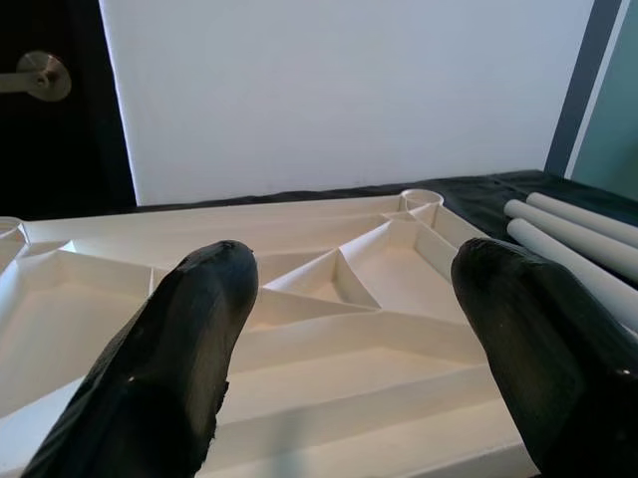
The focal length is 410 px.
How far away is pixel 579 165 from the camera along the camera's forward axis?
90.4 cm

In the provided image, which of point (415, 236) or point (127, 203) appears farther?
point (127, 203)

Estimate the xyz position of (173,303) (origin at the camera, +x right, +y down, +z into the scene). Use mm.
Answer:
(-25, 11, 67)

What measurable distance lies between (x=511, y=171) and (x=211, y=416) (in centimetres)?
85.3

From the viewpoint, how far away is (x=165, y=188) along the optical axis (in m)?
0.570

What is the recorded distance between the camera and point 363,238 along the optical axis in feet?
1.226

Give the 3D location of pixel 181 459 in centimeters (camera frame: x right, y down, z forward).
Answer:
(-2.3, 3.6, 6.4)

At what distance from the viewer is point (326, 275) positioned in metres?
0.332

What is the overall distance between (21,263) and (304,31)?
444mm

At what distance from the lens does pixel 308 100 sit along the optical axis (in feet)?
1.965

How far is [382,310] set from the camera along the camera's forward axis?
0.275m

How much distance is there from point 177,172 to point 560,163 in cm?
78.5

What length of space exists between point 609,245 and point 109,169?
23.68 inches

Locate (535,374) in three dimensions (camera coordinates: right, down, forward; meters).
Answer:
(0.037, 0.024, 0.069)

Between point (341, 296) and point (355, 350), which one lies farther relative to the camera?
point (341, 296)

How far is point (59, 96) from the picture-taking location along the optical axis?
1.791 feet

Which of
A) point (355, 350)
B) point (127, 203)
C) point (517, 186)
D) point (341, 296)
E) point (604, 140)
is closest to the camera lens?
point (355, 350)

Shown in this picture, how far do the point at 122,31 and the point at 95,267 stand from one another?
1.033 feet

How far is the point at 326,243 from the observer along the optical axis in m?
0.399

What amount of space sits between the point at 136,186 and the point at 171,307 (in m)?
0.544

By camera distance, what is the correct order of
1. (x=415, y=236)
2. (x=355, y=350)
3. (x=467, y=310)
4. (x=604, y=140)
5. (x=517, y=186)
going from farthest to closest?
(x=604, y=140) > (x=517, y=186) > (x=415, y=236) > (x=355, y=350) > (x=467, y=310)

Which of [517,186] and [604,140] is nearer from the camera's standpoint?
[517,186]

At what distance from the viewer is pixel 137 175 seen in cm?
54.7
